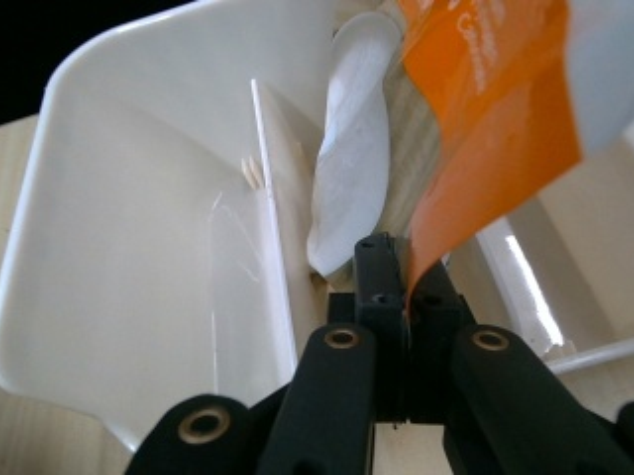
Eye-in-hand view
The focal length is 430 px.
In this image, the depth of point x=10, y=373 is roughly 3.9 inches.
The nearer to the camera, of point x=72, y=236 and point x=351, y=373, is point x=351, y=373.
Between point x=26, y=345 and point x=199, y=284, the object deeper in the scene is point x=199, y=284.
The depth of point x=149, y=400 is 5.5 inches.
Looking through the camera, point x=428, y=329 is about 2.9 inches away.
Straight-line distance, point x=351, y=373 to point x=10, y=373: 3.3 inches.
